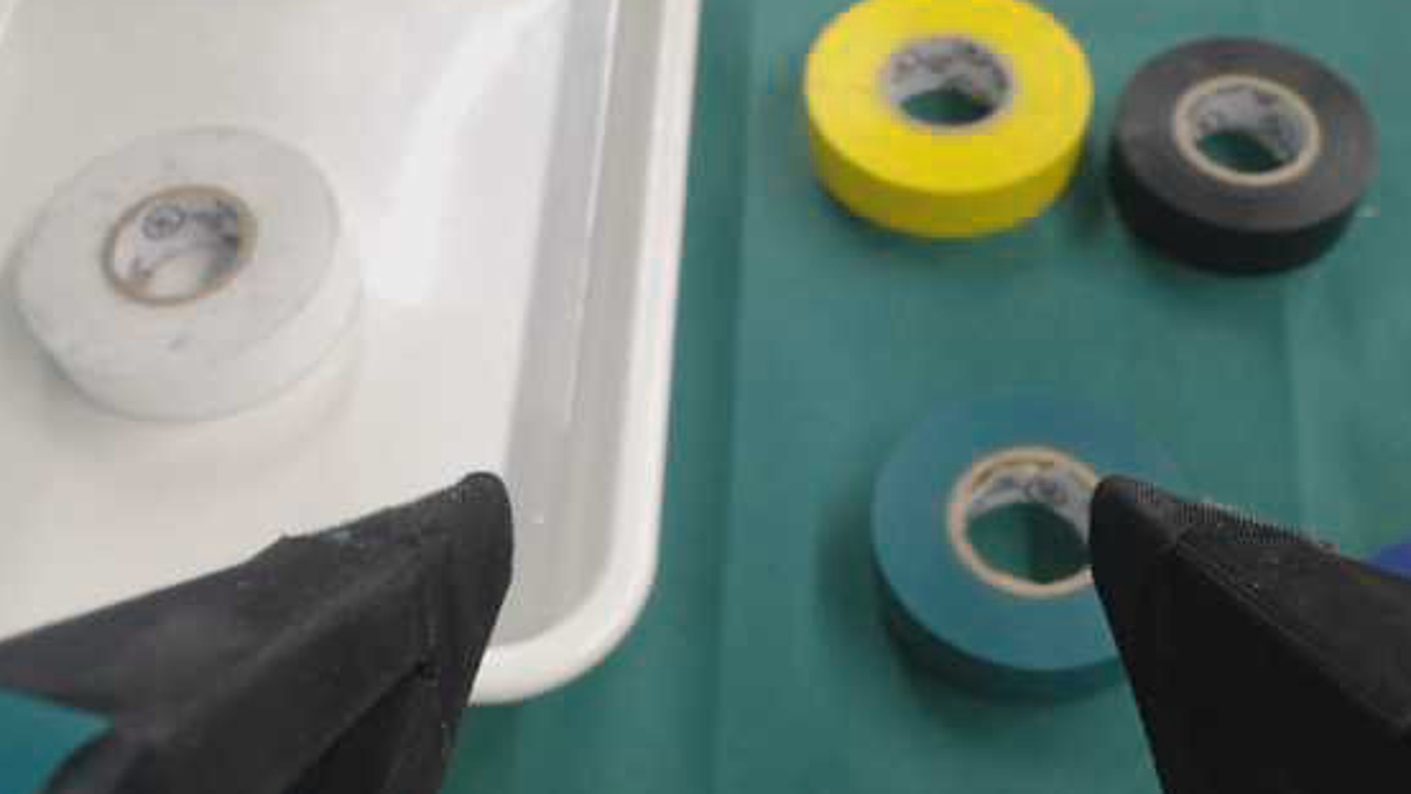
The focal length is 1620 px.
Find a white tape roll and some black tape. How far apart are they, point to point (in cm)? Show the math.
White tape roll: pixel (187, 284), depth ≈ 40.0 cm
Black tape: pixel (1213, 218), depth ≈ 39.8 cm
Difference in the image plane ≈ 25.3 cm
Depth difference = 40.0 - 39.8 = 0.2 cm
Straight-line distance = √(difference in the image plane² + depth difference²) = √(25.3² + 0.2²) = 25.3 cm
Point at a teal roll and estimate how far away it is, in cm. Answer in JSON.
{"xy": [1004, 634], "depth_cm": 33.7}
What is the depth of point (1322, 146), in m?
0.411
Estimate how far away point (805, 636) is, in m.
0.358
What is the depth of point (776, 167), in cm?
43.1
